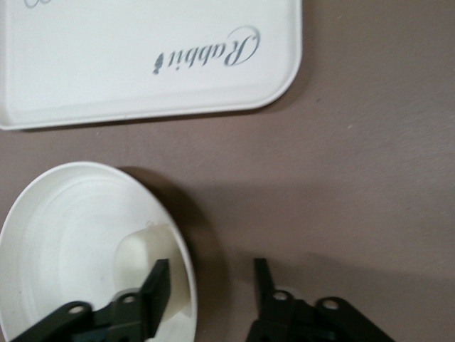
Q1. Robot self-check: advance 5 cm in gripper direction; still short of the round plate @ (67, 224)? (Y/N)
A1. Y

Q2. Should you shift left or right to be lined up with the round plate?
A2. To bring the tool in line with the round plate, nudge it left.

